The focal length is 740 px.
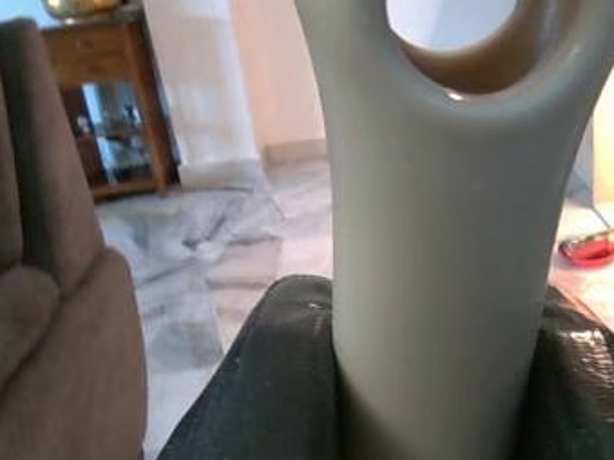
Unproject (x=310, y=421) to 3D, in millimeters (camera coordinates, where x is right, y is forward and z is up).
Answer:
(0, 66, -17)

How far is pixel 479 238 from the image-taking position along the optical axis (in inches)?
2.39

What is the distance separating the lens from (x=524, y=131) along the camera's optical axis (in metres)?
0.06

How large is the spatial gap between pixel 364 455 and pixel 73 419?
37.91 inches

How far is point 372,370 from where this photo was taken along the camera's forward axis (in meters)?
0.07

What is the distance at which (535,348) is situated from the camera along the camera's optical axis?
0.07 m

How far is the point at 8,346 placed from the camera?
877mm

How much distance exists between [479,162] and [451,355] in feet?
0.06

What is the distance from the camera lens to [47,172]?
104.8 centimetres

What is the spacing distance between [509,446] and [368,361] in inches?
0.72

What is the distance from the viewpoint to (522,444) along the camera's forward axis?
75mm

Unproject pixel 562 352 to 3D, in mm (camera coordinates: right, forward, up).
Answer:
(26, 74, -12)

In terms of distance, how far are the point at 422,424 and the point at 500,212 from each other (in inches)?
0.86

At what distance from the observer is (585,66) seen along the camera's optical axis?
6.5 centimetres

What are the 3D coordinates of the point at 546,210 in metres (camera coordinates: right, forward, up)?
(0.022, 0.066, 0.002)

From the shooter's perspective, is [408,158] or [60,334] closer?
[408,158]

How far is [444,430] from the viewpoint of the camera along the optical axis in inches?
2.70

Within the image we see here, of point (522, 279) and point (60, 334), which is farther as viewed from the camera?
point (60, 334)
